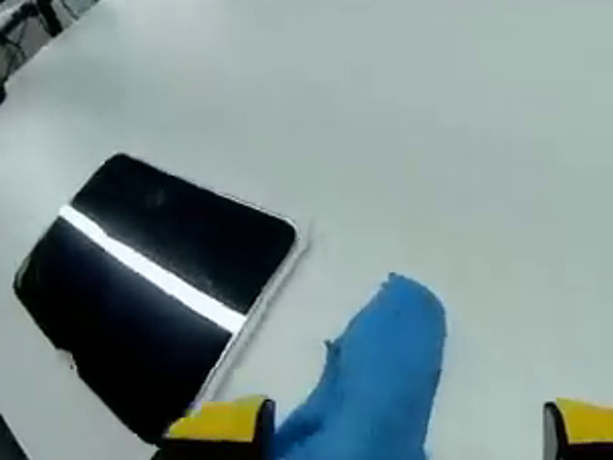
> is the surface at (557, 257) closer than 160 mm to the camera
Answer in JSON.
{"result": false}
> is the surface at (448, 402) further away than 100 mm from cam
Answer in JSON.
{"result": true}
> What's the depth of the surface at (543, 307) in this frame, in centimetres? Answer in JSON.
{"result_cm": 19.2}
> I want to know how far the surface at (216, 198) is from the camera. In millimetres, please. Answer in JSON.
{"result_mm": 291}
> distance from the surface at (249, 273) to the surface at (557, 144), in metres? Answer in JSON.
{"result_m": 0.222}
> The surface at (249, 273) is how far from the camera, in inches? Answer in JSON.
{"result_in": 9.7}
